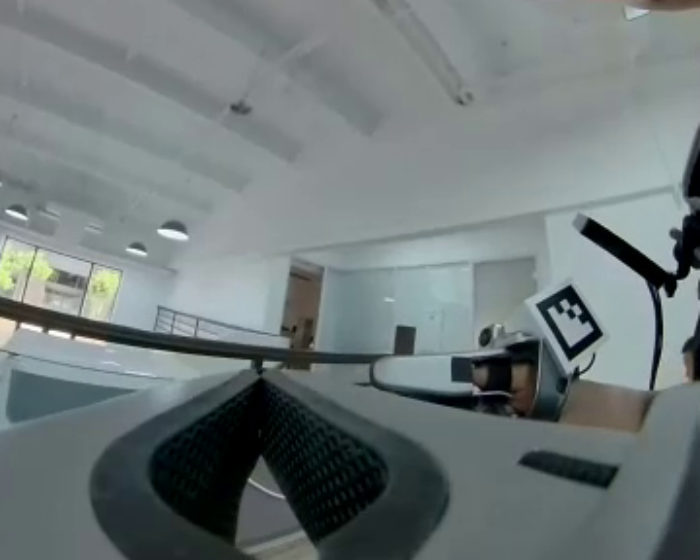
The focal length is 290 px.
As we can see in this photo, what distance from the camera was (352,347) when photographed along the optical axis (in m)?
5.555

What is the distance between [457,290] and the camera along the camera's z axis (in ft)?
15.635

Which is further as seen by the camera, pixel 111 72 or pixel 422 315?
pixel 422 315

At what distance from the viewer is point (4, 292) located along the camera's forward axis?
11.158 ft

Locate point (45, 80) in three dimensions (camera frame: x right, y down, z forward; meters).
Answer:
(-4.046, -2.668, 2.007)

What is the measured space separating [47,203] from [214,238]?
154.60 inches

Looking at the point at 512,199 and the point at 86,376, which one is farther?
the point at 512,199

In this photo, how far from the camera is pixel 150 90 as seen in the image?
2530mm

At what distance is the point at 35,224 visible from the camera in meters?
3.812

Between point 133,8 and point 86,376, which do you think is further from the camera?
point 133,8

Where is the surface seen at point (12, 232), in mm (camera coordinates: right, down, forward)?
(-6851, -658, 3496)

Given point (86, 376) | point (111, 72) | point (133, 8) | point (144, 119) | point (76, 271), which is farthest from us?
point (76, 271)

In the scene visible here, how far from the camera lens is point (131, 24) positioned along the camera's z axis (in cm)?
174.1

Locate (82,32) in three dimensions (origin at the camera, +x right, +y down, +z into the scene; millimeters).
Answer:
(-2802, -2722, 1613)

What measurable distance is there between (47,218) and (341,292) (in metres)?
6.489

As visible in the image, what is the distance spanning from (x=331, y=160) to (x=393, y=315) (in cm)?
280.7

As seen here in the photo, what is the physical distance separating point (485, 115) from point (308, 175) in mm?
2486

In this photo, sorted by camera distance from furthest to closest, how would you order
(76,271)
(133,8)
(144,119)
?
1. (76,271)
2. (144,119)
3. (133,8)

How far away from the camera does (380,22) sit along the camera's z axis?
2.087 meters

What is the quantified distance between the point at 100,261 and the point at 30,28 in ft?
15.996

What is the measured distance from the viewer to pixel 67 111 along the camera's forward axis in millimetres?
2538

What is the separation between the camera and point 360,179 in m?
3.628

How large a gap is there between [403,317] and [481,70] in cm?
376.8
